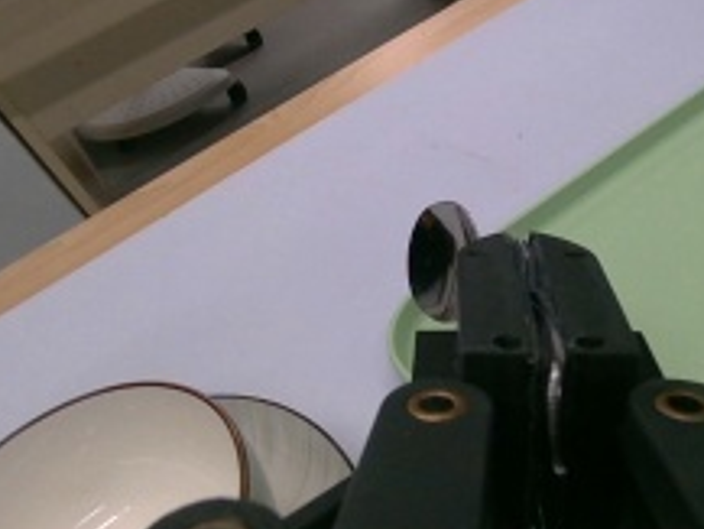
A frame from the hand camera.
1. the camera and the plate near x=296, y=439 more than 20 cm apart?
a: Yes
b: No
a
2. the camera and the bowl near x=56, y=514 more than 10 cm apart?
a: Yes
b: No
a
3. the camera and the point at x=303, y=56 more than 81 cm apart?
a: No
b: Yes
b
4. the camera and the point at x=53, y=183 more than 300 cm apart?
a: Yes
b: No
b
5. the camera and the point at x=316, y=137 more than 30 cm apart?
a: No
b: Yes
b
